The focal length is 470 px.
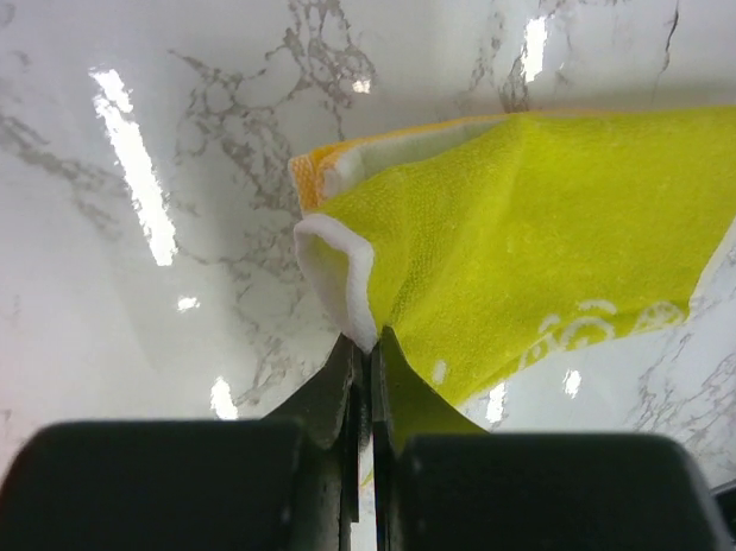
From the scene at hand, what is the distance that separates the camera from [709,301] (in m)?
0.30

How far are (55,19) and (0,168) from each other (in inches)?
1.97

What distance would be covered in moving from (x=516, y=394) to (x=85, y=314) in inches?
9.45

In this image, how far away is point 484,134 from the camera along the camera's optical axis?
168mm

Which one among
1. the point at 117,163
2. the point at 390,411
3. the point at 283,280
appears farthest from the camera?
the point at 283,280

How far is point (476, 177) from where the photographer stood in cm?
15.8

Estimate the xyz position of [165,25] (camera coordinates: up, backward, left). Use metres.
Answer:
(0.076, -0.142, 0.062)

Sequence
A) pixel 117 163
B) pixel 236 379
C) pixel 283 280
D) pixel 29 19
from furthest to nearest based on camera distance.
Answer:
pixel 236 379 → pixel 283 280 → pixel 117 163 → pixel 29 19

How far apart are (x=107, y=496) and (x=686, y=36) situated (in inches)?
9.99

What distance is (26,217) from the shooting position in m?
0.16

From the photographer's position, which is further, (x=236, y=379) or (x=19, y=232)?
(x=236, y=379)

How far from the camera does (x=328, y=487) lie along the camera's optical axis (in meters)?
0.05

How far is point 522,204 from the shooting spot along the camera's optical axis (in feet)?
0.64

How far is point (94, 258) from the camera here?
172 mm

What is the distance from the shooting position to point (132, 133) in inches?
6.08

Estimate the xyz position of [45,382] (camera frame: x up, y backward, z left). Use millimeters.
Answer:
(-45, -192, 133)

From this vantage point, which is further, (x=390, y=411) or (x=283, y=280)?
(x=283, y=280)

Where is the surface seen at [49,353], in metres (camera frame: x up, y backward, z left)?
(-0.031, -0.186, 0.127)

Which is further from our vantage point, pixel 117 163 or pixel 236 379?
pixel 236 379

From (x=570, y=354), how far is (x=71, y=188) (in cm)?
27.2

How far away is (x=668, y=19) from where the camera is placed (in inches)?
7.46

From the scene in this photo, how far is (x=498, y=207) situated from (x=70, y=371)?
187 millimetres

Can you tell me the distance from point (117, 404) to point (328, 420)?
17.2 centimetres
